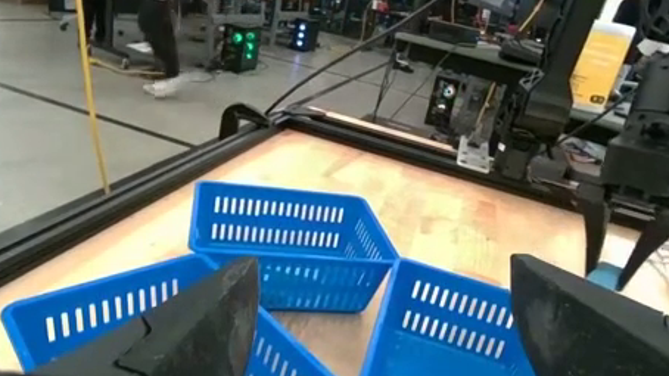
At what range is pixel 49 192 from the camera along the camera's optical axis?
2.10 meters

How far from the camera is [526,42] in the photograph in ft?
4.29

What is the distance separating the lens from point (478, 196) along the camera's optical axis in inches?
27.10

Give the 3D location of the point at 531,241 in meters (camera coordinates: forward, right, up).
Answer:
(0.584, 0.242, -0.065)

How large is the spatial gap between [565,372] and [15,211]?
2.27 m

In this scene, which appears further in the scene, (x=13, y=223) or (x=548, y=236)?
(x=13, y=223)

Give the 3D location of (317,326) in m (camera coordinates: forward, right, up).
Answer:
(0.364, -0.013, -0.106)

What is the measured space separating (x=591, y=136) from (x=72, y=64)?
4177 millimetres

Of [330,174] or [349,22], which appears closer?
[330,174]

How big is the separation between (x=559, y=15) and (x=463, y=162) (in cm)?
24.7

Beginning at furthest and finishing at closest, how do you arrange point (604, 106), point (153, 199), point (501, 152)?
point (604, 106), point (501, 152), point (153, 199)

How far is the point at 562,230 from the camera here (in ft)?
2.08

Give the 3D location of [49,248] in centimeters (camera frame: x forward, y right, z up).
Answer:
(37.1, -22.3, -4.7)

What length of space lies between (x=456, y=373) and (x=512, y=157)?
46.6cm

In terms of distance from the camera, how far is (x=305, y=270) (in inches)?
13.71

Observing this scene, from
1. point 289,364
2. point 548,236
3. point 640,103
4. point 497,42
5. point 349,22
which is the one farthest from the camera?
point 349,22

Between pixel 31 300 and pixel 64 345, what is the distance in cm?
3.5

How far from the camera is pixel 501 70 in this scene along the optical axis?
1312 millimetres

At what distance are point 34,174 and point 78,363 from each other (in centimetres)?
256.0

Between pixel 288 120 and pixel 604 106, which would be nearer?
pixel 288 120

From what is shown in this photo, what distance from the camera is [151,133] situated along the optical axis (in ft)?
9.78

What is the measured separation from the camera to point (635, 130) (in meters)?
0.39

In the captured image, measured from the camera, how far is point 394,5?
13.541 feet
